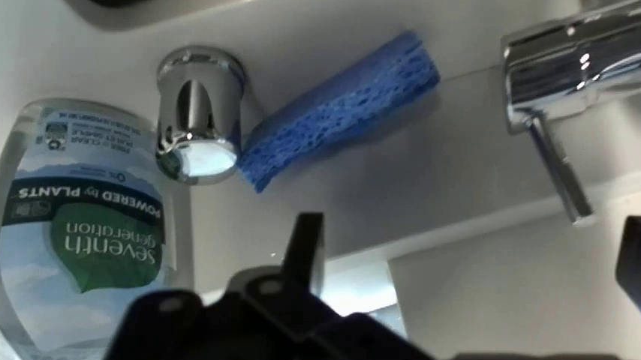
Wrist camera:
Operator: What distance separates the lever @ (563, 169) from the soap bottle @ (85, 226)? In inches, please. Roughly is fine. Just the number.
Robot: 9
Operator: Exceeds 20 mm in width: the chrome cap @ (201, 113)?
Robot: yep
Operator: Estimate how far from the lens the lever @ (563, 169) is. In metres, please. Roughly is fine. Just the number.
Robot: 0.24
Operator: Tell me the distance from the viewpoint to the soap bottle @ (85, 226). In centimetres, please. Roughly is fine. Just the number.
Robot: 26
